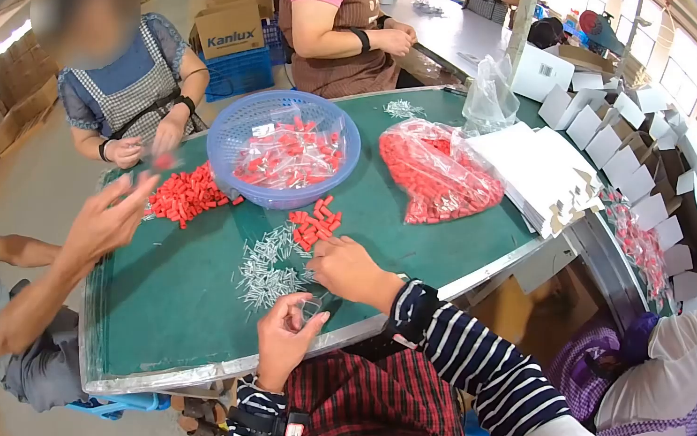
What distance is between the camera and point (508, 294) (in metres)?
1.208

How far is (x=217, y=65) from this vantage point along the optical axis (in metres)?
1.599

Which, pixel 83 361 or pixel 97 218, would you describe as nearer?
pixel 97 218

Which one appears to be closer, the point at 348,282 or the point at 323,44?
the point at 348,282

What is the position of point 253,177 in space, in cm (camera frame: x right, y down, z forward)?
(-17.4, -7.6, 51.0)

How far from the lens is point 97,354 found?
321 mm

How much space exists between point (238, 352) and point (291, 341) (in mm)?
109

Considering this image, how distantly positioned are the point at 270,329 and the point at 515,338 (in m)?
1.269

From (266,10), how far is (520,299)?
265.1cm

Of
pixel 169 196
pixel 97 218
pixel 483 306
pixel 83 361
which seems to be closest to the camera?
pixel 97 218

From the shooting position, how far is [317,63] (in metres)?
0.828

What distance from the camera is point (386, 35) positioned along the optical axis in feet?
2.424

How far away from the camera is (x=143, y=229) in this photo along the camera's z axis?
47.8 centimetres

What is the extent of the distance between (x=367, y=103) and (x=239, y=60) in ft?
4.705

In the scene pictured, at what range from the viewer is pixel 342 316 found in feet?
1.389

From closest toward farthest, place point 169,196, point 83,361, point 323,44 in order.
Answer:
point 83,361, point 169,196, point 323,44

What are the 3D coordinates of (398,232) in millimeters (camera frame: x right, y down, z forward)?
(91, 26, 517)

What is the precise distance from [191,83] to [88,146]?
38.9 centimetres

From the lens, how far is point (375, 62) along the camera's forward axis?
0.880 m

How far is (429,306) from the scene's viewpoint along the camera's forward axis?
0.332 m

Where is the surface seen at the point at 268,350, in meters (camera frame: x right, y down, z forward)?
(-0.098, 0.168, 0.327)

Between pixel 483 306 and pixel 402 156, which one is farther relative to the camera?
pixel 483 306

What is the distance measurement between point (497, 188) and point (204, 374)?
0.641 meters
